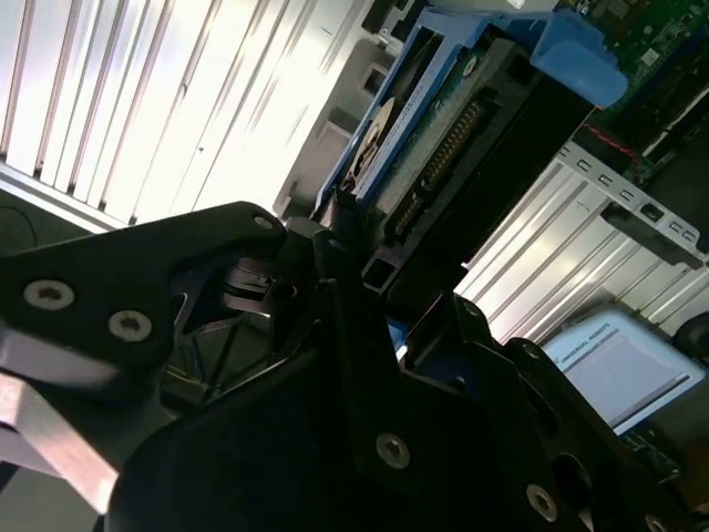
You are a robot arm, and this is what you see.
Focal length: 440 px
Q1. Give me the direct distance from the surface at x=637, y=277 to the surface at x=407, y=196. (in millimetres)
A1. 575

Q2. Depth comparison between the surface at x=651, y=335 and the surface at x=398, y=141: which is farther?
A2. surface at x=651, y=335

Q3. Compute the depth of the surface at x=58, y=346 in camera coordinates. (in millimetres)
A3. 60

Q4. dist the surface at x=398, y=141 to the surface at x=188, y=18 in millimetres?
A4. 392

